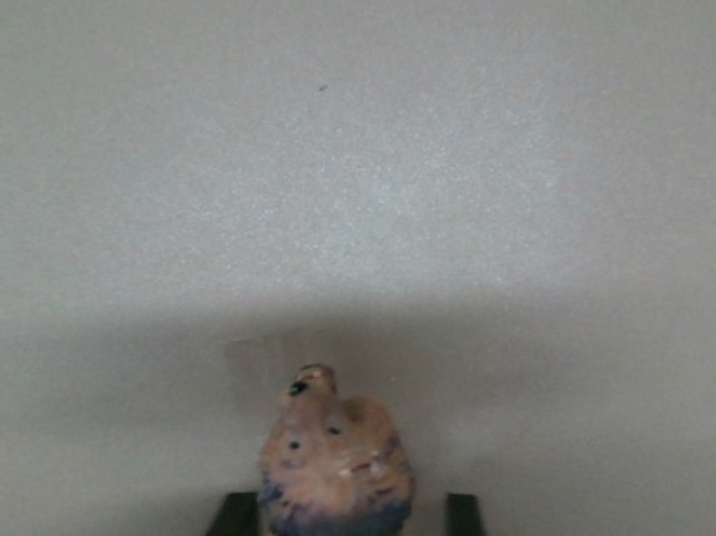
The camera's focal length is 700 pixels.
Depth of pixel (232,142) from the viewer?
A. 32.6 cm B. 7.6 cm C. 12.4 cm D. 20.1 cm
D

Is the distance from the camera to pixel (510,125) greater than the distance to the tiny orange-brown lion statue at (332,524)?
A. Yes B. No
A

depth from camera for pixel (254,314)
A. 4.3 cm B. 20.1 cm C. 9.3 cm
B

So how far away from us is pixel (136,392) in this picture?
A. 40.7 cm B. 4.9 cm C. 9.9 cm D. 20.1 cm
D

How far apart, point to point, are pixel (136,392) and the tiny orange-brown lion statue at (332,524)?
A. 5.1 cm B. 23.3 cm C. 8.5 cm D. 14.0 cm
C

